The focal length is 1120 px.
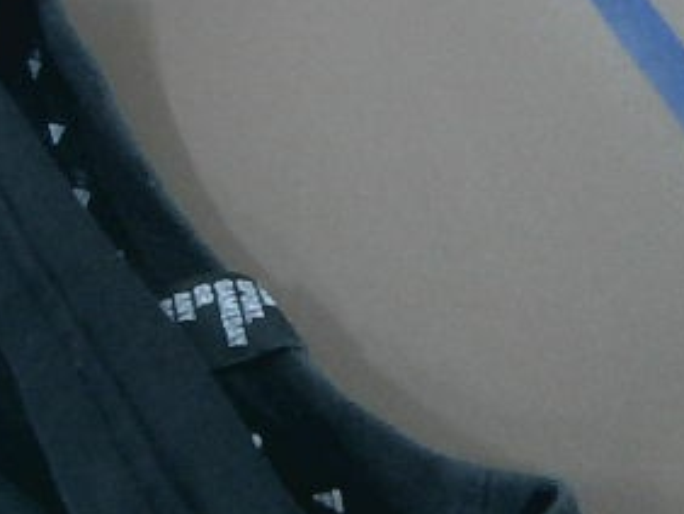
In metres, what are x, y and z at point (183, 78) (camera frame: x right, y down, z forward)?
(-0.038, -0.043, 0.270)

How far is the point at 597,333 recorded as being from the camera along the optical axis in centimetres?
21.1

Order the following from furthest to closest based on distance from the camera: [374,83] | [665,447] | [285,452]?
1. [374,83]
2. [285,452]
3. [665,447]

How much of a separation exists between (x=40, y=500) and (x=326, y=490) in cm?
6.3

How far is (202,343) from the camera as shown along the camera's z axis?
23.0 centimetres

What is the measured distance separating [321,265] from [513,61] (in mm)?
60

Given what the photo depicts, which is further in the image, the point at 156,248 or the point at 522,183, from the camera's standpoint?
the point at 156,248

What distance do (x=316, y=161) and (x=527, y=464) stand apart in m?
0.081

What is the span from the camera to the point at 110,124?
26.8cm

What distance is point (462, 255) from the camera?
8.93 inches

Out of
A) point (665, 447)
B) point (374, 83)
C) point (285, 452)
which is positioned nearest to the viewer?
point (665, 447)

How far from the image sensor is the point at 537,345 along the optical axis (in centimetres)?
21.5

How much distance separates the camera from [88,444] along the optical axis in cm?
22.6

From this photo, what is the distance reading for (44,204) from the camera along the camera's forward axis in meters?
0.252

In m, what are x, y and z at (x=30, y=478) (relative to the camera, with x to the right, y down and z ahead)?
(-0.064, 0.046, 0.244)

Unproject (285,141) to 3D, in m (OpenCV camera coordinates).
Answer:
(-0.013, -0.026, 0.253)

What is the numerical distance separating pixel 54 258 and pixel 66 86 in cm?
5.1

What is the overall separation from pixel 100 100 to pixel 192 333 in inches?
2.83

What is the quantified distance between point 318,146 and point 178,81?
0.044 meters

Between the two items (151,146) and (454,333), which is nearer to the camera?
(454,333)

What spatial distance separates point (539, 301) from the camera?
0.713 feet

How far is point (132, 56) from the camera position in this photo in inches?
10.98

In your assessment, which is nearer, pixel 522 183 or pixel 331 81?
pixel 522 183
